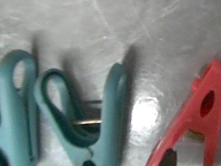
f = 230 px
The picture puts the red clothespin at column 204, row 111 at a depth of 9.4 cm.
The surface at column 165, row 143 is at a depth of 10.6 cm.
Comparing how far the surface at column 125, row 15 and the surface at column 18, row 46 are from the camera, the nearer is the surface at column 125, row 15.
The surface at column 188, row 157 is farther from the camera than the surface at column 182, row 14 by 2.0 cm.
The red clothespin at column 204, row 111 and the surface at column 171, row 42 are 3.1 cm apart.
